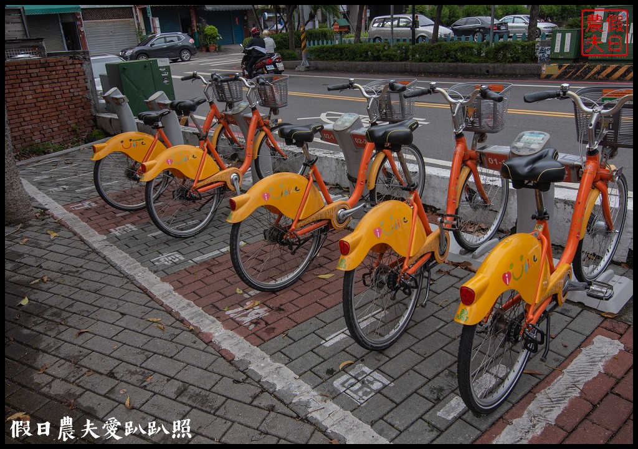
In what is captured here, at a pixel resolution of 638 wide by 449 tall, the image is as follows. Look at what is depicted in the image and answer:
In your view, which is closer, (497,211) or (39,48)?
(497,211)

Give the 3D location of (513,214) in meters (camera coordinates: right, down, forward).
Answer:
(1.79, -0.09, 4.76)

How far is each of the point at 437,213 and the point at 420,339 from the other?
208cm

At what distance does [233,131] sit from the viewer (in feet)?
22.1

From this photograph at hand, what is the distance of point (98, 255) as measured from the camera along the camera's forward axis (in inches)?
208

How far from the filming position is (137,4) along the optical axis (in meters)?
32.5

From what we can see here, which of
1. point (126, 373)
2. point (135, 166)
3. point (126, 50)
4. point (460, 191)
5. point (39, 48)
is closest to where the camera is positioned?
point (126, 373)

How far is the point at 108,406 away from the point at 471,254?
3138mm

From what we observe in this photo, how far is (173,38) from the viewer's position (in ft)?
92.8

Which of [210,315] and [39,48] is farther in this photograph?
[39,48]

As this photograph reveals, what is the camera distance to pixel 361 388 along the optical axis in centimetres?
318

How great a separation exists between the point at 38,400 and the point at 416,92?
11.7 feet

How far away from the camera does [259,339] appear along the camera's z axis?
12.3 feet

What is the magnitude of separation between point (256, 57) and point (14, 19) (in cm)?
1052

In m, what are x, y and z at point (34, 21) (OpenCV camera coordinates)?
(-15.59, -11.11, 28.28)

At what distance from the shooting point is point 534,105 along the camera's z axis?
416 inches

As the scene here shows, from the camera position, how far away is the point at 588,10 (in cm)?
1308

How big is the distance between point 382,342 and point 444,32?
77.7ft

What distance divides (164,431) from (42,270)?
113 inches

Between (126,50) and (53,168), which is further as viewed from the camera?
(126,50)

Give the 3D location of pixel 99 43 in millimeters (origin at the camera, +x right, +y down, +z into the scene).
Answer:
(-14005, -11542, 32906)

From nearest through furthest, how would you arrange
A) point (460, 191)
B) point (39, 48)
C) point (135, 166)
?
point (460, 191)
point (135, 166)
point (39, 48)

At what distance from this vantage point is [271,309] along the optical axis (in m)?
4.12
